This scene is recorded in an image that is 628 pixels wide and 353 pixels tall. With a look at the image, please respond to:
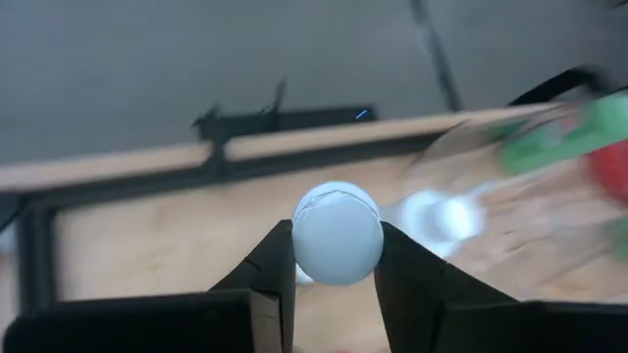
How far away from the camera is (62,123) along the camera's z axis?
3.362ft

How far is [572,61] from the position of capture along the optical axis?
199.5 cm

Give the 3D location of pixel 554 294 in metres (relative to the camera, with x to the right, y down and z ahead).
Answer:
(0.306, 0.147, 0.403)

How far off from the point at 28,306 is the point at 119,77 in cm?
110.5

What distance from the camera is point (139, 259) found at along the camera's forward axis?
0.28m

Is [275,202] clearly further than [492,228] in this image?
No

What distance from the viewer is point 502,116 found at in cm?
44.0

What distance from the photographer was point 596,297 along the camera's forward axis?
1.379 feet

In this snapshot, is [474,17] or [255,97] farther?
[474,17]

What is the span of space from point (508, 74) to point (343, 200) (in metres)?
2.10

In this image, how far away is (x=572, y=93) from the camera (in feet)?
1.72

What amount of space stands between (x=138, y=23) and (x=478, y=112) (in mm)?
1278

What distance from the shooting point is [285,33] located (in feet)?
4.54

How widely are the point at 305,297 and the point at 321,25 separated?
1413 mm

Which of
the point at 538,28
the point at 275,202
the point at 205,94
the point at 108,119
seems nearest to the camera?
the point at 275,202

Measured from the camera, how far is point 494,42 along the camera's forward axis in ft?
5.93

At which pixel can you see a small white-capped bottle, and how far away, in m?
(338,233), 0.089 m

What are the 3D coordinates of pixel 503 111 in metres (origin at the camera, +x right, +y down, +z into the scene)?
(0.265, -0.097, 0.446)
